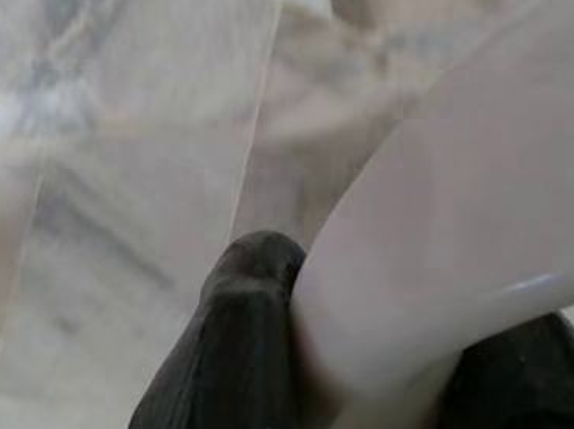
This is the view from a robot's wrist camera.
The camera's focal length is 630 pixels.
Depth to the spot at (326,412), please.
Options: 72 millimetres | 142 millimetres | 102 millimetres | 52 millimetres
Answer: 72 millimetres
Depth to the spot at (202,121), please.
Options: 180 millimetres | 661 millimetres | 94 millimetres | 345 millimetres
Answer: 661 millimetres
Depth to the spot at (200,92), please.
Options: 158 millimetres | 658 millimetres | 322 millimetres
Answer: 658 millimetres
